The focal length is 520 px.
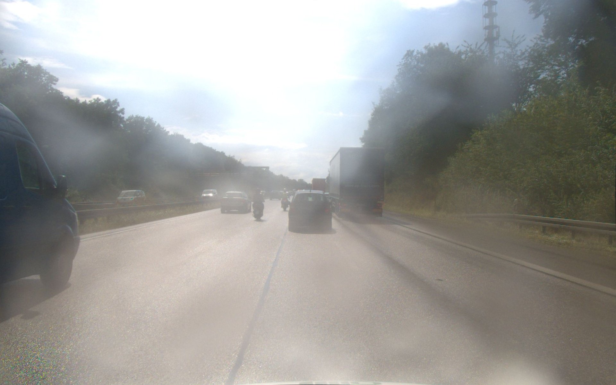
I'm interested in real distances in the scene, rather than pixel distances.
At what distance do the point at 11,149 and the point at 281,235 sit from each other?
11.9 metres

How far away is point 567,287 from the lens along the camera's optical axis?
8.60 m

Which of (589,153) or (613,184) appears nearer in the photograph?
(613,184)

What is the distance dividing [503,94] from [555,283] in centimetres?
4070

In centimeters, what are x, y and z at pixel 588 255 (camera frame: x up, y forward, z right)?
(-157, 1289, 685)

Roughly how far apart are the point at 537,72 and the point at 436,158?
1702 cm

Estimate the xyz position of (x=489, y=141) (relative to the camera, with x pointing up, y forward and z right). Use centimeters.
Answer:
(291, 3329, 1134)

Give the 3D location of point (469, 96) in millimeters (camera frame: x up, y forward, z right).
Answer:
(8466, 49377, 14960)

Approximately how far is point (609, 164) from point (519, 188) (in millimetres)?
7664

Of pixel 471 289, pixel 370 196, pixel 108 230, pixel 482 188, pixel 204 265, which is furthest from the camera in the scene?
pixel 482 188

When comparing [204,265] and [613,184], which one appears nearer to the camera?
[204,265]

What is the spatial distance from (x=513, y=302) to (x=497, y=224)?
16.0m

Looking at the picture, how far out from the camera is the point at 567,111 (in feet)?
81.8

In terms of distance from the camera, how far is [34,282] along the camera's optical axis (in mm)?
7285

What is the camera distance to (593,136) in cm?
2114

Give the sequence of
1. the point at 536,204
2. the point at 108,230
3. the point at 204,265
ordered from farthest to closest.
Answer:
the point at 536,204 > the point at 108,230 > the point at 204,265

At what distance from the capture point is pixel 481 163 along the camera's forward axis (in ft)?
111

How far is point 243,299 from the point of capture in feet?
24.2

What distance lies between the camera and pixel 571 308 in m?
6.93

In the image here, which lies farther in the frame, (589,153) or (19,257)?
(589,153)

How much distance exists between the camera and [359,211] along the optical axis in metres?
29.6

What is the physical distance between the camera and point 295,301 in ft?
23.8

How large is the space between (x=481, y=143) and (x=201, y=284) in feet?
94.0
